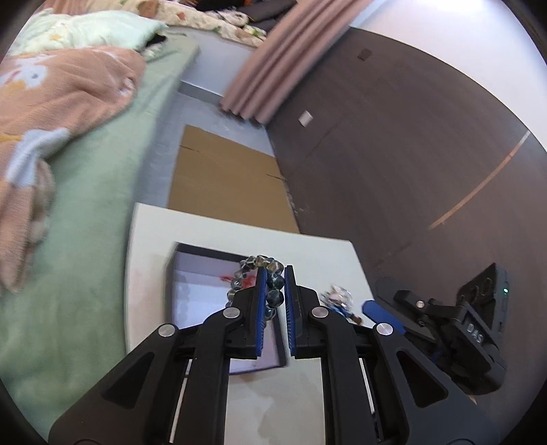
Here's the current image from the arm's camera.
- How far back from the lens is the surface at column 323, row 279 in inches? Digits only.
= 14.0
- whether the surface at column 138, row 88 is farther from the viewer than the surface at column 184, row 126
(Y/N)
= N.
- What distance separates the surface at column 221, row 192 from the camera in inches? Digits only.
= 38.9
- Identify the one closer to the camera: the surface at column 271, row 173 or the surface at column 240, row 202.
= surface at column 240, row 202
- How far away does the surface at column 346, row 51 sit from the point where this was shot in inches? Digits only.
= 41.9
